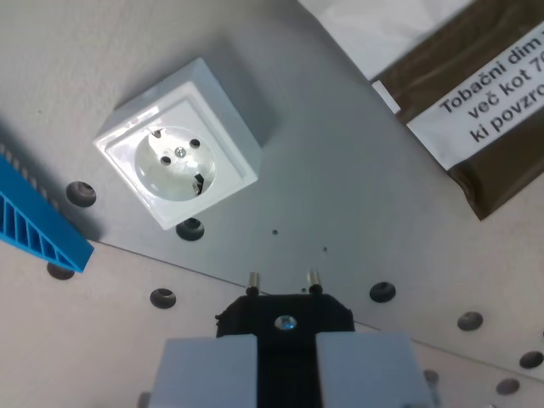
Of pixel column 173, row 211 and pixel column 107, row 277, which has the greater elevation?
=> It's pixel column 173, row 211.
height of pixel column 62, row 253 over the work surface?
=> It's 3.2 centimeters up.
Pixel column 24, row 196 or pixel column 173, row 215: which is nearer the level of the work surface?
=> Pixel column 24, row 196 is lower.
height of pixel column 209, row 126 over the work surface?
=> It's 4.7 centimeters up.
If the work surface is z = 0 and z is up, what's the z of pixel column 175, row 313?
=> It's 0.0 centimeters up.
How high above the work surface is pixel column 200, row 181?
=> It's 3.5 centimeters up.
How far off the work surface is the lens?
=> It's 28.9 centimeters up.
